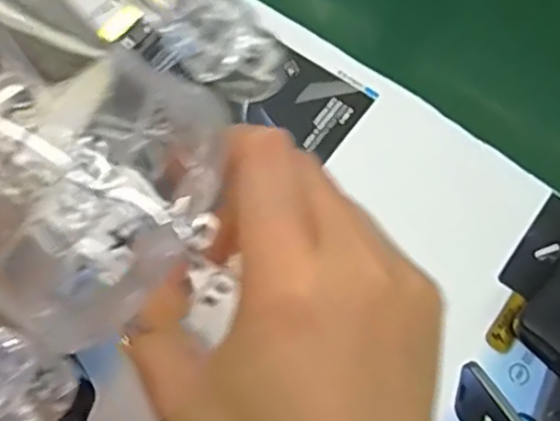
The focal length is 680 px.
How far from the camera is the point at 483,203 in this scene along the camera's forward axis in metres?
0.46

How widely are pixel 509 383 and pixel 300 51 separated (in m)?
0.27

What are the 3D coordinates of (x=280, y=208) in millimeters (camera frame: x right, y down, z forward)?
(0, -1, 180)

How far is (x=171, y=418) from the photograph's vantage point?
0.20 m

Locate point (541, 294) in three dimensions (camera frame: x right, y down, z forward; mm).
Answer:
(172, 55, 436)

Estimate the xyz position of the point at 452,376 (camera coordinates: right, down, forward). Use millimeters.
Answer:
(108, 103, 414)

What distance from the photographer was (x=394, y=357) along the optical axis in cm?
19.0

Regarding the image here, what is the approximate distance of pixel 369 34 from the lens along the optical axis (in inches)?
37.24

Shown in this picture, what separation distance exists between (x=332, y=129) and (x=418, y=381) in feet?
0.97

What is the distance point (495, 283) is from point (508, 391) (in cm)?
7.0

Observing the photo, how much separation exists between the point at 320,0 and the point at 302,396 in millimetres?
851

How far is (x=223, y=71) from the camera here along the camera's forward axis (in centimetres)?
18.2

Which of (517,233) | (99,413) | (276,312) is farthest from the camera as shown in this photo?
(517,233)

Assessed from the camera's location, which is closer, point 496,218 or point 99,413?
point 99,413

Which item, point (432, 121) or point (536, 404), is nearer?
point (536, 404)

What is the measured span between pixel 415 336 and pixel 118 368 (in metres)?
0.26

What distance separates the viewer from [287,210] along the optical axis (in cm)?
18.1

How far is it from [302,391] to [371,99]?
33.8cm

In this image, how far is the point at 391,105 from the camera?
48.2cm

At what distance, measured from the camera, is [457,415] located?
1.326 feet

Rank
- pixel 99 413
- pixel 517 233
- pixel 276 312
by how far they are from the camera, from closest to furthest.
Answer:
pixel 276 312 → pixel 99 413 → pixel 517 233

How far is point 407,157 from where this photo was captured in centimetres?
47.6

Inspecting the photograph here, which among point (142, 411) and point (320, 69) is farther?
point (320, 69)
